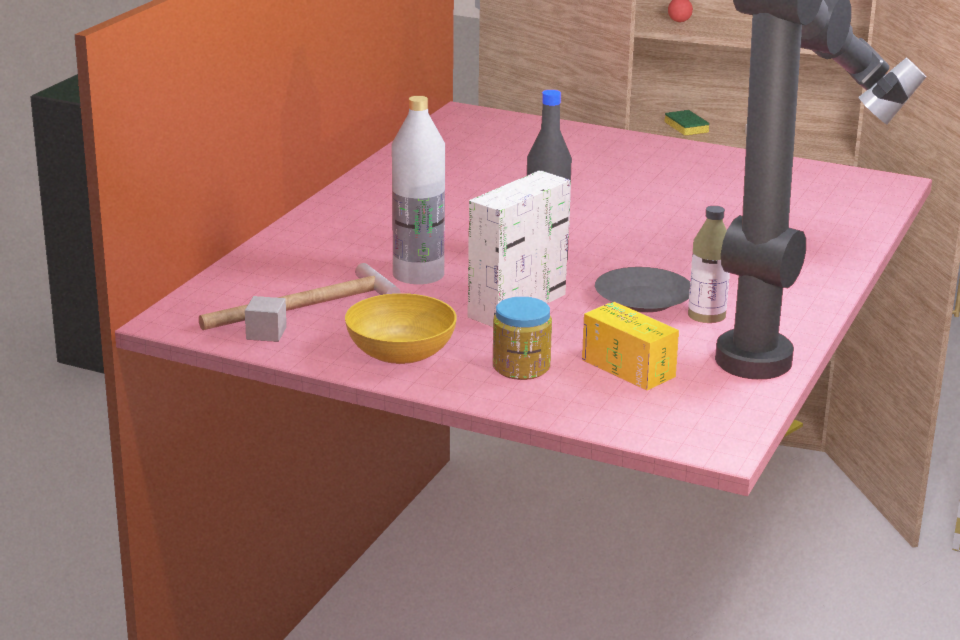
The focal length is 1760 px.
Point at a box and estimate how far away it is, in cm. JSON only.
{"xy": [630, 345], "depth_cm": 261.6}
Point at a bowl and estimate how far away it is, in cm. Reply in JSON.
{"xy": [400, 326], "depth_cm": 276.7}
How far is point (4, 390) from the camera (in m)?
4.483
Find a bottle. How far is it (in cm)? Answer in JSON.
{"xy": [418, 198], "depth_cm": 288.0}
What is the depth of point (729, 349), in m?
2.669
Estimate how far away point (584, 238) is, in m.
3.133
